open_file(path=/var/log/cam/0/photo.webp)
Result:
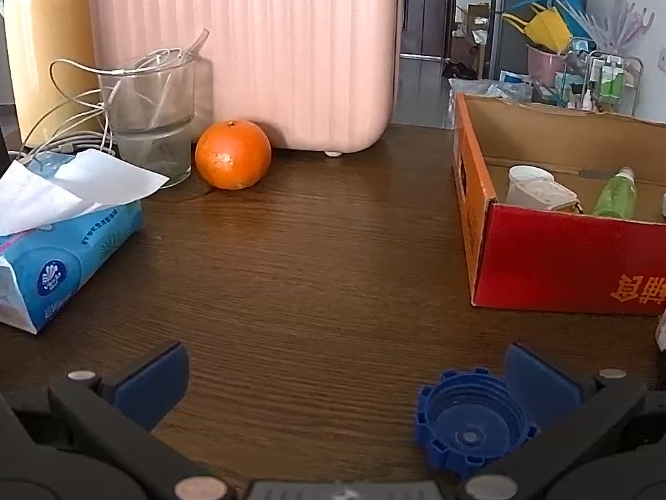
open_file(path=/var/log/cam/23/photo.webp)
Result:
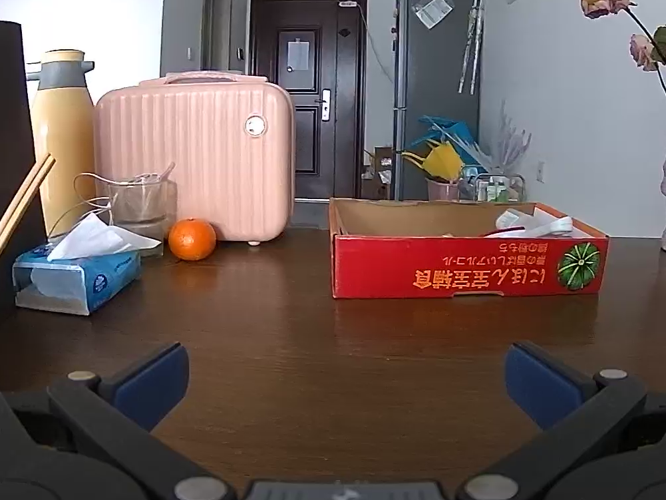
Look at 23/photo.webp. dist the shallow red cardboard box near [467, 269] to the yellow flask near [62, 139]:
62.8 centimeters.
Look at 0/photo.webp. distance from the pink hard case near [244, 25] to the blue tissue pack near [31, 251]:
26.9 centimeters.
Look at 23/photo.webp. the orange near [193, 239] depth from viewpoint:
63.6 centimeters.
